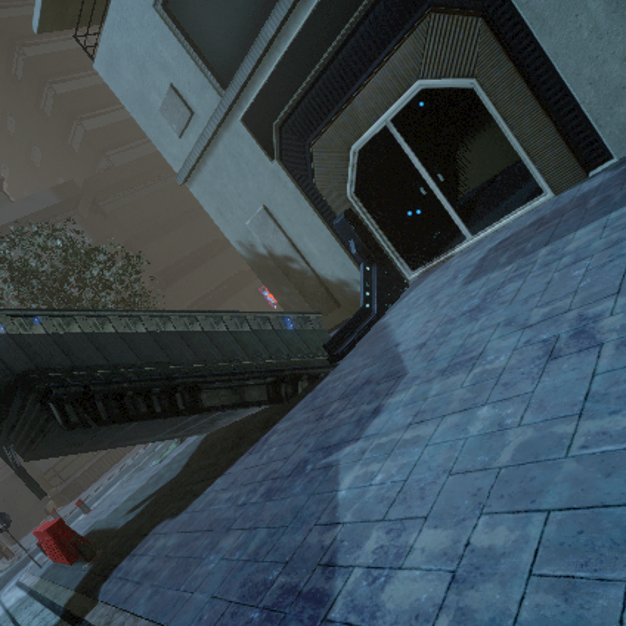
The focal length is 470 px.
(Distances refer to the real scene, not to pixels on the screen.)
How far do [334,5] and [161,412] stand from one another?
8.39m

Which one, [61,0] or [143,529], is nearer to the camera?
[143,529]

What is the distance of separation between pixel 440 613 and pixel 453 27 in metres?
9.33

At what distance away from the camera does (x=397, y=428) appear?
464 centimetres

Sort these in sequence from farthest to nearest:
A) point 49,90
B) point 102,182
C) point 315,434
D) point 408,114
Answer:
1. point 49,90
2. point 102,182
3. point 408,114
4. point 315,434

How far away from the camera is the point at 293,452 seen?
20.0ft

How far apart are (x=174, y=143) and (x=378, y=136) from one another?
6261 mm

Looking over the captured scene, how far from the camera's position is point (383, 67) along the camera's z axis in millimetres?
9820

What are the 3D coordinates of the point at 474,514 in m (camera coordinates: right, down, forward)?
(0.97, 1.23, 2.82)

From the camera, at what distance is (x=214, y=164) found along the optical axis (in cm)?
1332

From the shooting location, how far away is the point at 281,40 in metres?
10.7

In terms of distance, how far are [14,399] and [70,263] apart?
28.5 ft

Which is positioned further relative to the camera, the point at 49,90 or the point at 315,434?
the point at 49,90

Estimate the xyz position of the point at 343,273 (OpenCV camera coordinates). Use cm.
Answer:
(74, -96, 1276)

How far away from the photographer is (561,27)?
817 cm

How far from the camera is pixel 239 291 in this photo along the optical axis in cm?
3555

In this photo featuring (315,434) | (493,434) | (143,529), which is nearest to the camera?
(493,434)

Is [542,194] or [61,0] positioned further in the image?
[61,0]

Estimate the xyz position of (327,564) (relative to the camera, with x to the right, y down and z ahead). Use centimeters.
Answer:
(10, 185, 331)

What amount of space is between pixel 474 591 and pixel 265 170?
37.9ft

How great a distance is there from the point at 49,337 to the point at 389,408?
4875 millimetres

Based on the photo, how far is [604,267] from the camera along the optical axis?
4.90 meters

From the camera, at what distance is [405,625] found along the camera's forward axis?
237 cm
